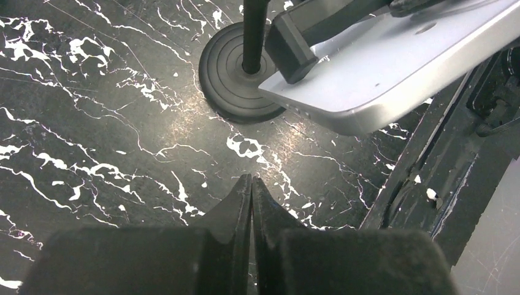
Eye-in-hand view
(1) Is the stand located at (237, 66) at a distance of less than 8.4 cm from the tips of the gripper fingers?
[A] Yes
[B] No
Solution: B
